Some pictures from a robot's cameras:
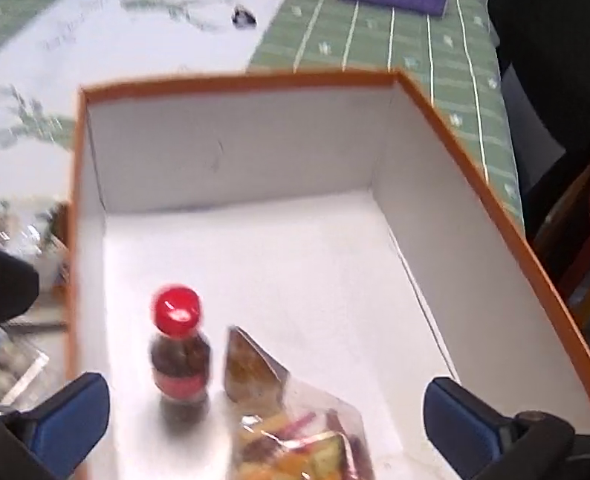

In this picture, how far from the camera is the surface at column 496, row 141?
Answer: approx. 52.0 cm
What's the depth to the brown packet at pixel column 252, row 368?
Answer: approx. 25.1 cm
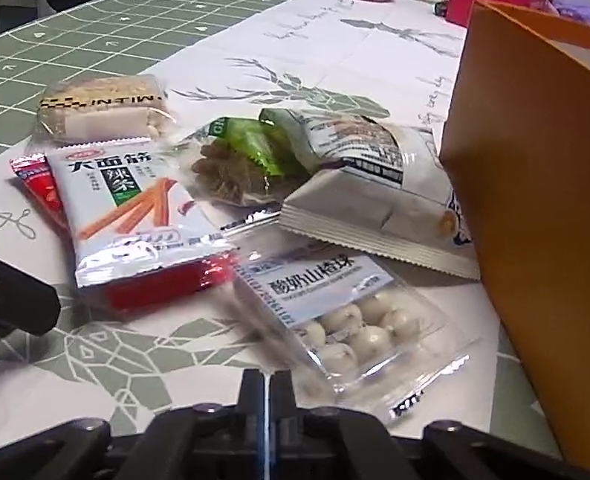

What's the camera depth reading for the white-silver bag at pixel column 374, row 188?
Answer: approx. 22.1 cm
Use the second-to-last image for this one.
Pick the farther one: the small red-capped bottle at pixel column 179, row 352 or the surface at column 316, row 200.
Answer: the surface at column 316, row 200
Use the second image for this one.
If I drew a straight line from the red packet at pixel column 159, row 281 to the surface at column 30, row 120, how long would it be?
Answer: approx. 21.1 cm
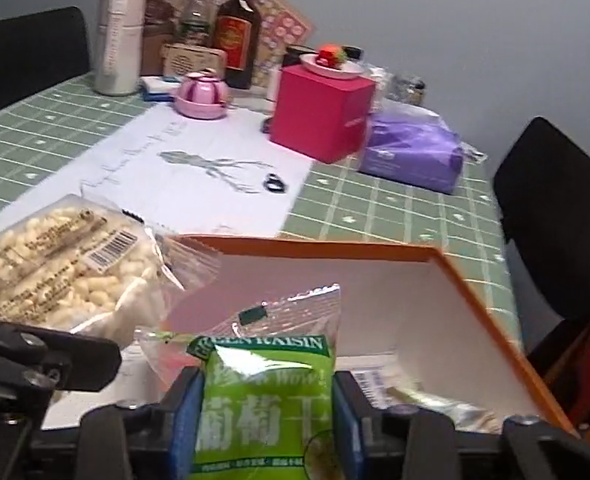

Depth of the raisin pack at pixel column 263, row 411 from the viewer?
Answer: approx. 12.7 cm
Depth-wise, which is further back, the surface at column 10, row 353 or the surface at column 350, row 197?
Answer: the surface at column 350, row 197
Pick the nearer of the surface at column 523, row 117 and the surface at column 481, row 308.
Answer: the surface at column 481, row 308
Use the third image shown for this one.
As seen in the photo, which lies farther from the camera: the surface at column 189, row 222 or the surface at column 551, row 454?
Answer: the surface at column 189, row 222
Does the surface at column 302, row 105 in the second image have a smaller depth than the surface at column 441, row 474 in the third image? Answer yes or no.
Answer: no
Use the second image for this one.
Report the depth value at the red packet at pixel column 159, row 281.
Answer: approx. 21.3 cm
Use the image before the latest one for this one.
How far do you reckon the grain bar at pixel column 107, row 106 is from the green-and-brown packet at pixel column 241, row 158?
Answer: approx. 10.8 cm
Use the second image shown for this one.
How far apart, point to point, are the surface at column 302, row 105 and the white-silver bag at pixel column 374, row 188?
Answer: approx. 20.3 cm
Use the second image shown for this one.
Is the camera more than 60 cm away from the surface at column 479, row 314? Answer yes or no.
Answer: no
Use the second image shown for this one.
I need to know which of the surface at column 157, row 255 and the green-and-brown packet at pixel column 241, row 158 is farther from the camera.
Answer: the green-and-brown packet at pixel column 241, row 158
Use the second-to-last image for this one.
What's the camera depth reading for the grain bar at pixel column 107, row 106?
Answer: approx. 31.7 cm
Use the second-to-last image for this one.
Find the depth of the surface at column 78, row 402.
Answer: approx. 17.6 cm
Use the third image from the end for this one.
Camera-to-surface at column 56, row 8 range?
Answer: approx. 63.9 cm
